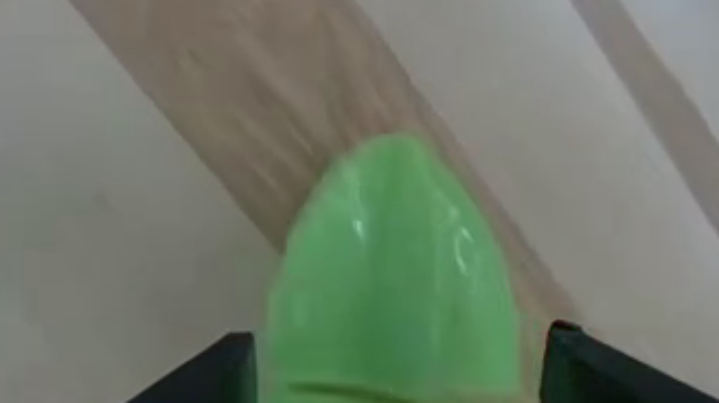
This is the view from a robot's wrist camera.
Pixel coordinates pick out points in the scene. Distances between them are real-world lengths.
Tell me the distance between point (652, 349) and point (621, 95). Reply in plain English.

The 3D distance between point (652, 349) and point (621, 95) comes to 6.4 cm.

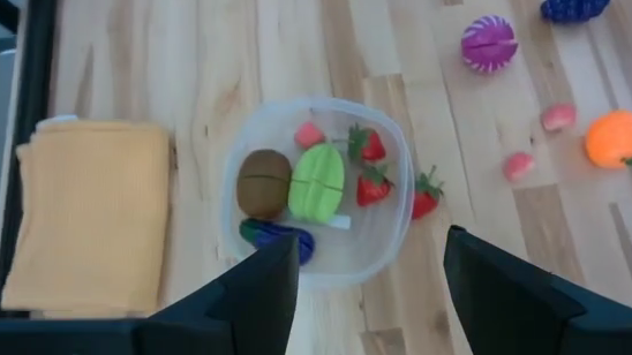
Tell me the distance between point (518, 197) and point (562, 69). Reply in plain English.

The 3D distance between point (518, 197) and point (562, 69) comes to 15.8 cm.

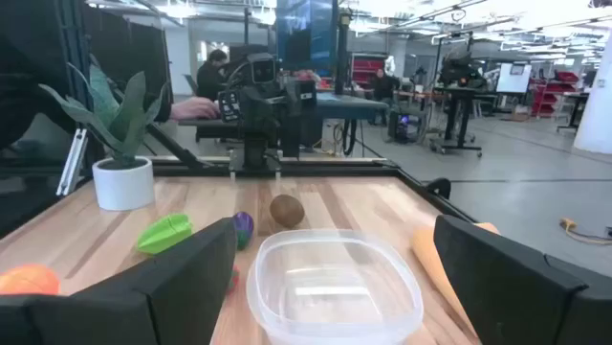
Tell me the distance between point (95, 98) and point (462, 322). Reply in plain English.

The 3D distance between point (95, 98) and point (462, 322) comes to 64.2 cm.

